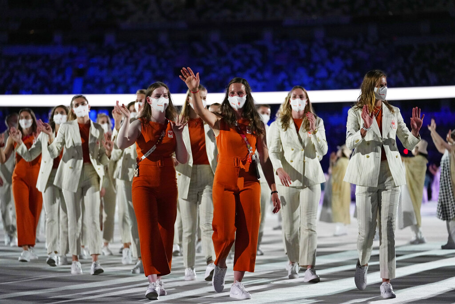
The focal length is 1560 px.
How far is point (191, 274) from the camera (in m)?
14.447
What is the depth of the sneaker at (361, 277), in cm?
1295.0
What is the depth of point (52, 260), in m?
17.198
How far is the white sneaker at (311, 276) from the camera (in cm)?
1433.0
